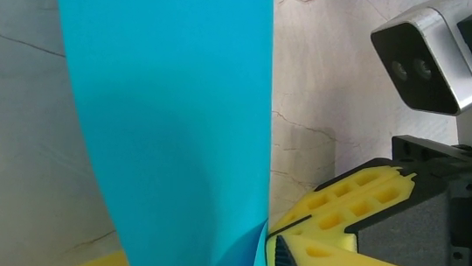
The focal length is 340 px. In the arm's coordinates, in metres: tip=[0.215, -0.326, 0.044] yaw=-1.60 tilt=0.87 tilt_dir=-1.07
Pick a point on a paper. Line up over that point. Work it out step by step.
Paper: pixel (171, 87)
Going straight down, the gripper lands at: (221, 248)
Offset right in the picture ≈ -0.015 m
Offset up in the picture ≈ 0.044 m
Picture right, in the arm's axes = (cos(yaw), sin(yaw)) = (cos(-1.60), sin(-1.60)) = (-0.029, -1.000)
Picture up, in the arm's axes = (-sin(yaw), cos(yaw)) = (1.000, -0.029)
Move = offset right · picture right + offset up · picture up = -0.015 · (-0.029, -1.000) + 0.044 · (1.000, -0.029) = (0.044, 0.014) m
Target = tip + move = (0.215, -0.326) + (0.044, 0.014) = (0.259, -0.312) m
Length of the move = √(0.044² + 0.014²) = 0.046 m
Lined up already (within 0.02 m)? 0.046 ≥ 0.02, so no
